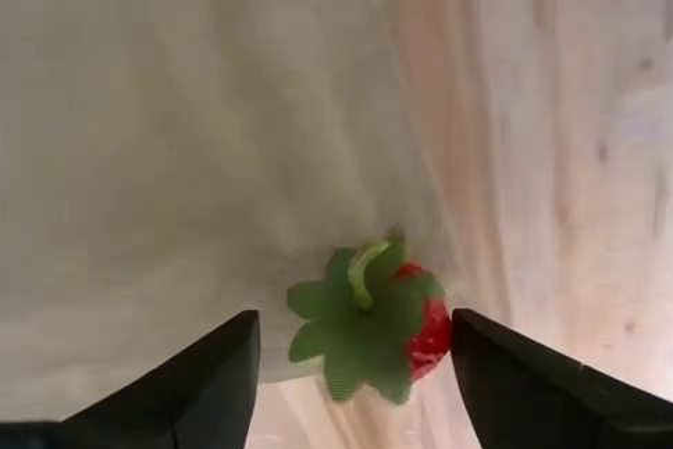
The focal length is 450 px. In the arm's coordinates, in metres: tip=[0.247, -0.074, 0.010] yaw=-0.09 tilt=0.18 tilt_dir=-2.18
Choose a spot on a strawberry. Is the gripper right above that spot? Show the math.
Strawberry: pixel (373, 323)
Spot straight below the gripper: (360, 328)
Gap right in the image ≈ 0.004 m
Gap up in the image ≈ 0.002 m
Image right, in the arm's axes = (cos(yaw), sin(yaw)) = (cos(-0.09), sin(-0.09)) = (0.996, -0.090)
Image up, in the arm's axes = (-sin(yaw), cos(yaw)) = (0.090, 0.996)
Move = gap right · image right + gap up · image up = 0.004 · (0.996, -0.090) + 0.002 · (0.090, 0.996) = (0.004, 0.002) m
Goal = tip + move = (0.247, -0.074) + (0.004, 0.002) = (0.251, -0.072) m
Length of the move = √(0.004² + 0.002²) = 0.004 m
Lined up (within 0.02 m)? 0.004 < 0.02, so yes
